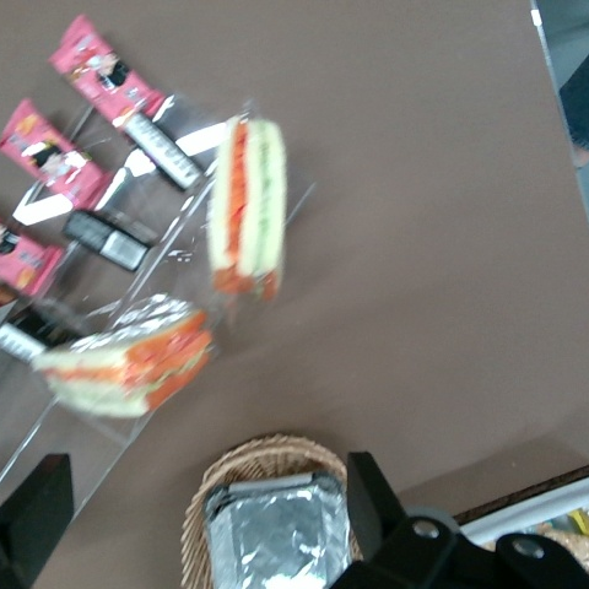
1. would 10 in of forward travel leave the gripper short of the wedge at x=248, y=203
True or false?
False.
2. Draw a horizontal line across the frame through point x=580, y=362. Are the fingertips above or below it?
Below.
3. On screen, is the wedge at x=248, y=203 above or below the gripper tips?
Above.
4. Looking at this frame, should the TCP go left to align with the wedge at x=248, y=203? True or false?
False.
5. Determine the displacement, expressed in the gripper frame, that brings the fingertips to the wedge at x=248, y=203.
0.5 in to the right, 3.7 in up, 7.6 in forward.
